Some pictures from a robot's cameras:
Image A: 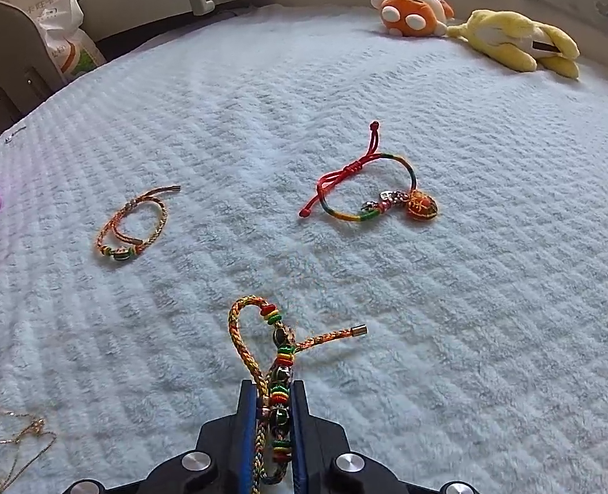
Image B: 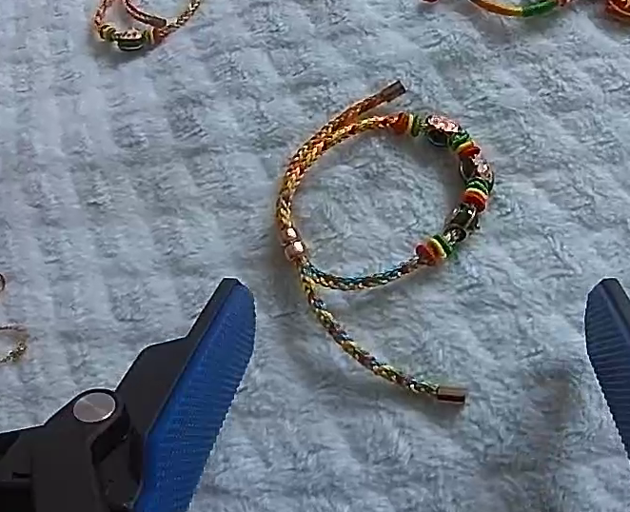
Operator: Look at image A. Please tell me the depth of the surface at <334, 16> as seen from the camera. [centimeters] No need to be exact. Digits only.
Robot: 79
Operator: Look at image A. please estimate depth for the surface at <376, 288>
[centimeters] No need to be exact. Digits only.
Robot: 16
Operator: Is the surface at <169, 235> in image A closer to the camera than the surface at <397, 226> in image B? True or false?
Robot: false
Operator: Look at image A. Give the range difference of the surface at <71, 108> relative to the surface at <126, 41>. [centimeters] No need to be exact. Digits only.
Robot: -41
